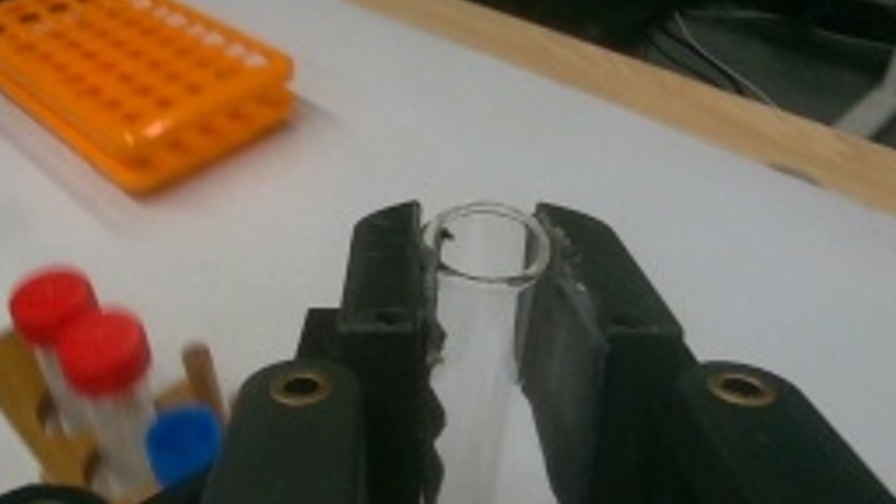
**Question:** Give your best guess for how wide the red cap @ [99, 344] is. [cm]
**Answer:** 2.1 centimeters.

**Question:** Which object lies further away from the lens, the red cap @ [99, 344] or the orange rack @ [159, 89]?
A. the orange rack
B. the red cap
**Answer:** A. the orange rack

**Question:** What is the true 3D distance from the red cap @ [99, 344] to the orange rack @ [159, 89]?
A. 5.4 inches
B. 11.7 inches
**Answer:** B. 11.7 inches

